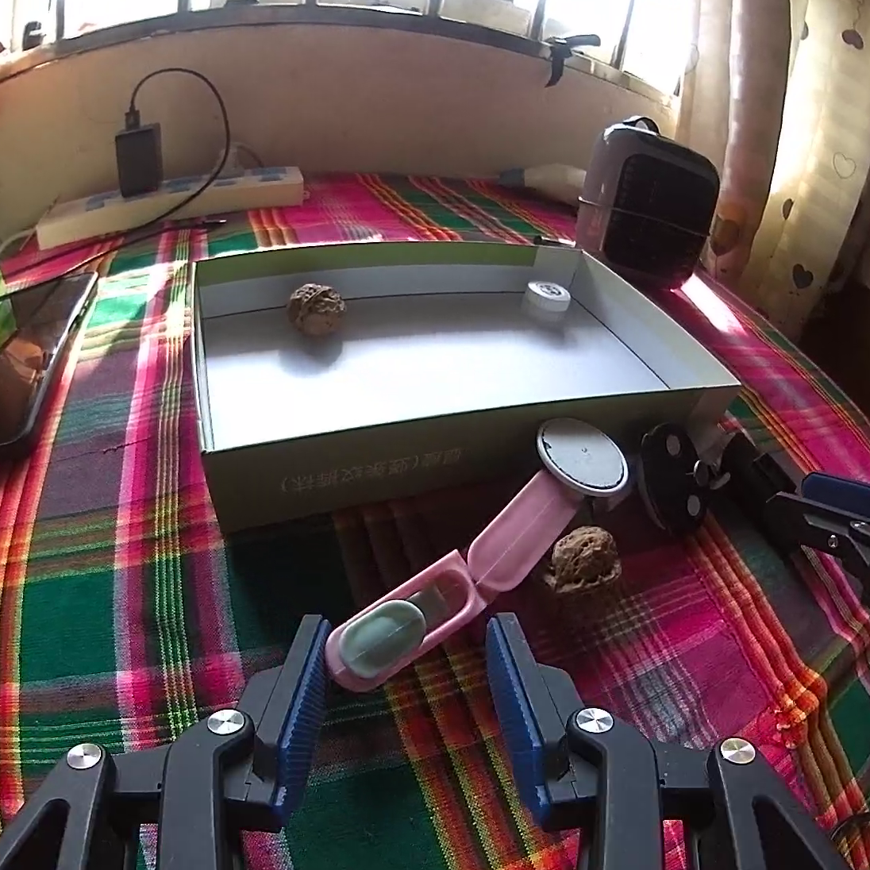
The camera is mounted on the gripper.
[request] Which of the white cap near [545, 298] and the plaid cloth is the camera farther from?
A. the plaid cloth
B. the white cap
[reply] B. the white cap
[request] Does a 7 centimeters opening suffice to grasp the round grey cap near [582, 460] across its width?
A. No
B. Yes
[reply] B. Yes
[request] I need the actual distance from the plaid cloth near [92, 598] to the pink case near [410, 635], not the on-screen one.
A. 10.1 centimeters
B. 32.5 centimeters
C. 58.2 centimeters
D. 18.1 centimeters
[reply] A. 10.1 centimeters
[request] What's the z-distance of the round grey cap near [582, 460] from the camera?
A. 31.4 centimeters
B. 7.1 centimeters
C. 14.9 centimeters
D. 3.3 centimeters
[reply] C. 14.9 centimeters
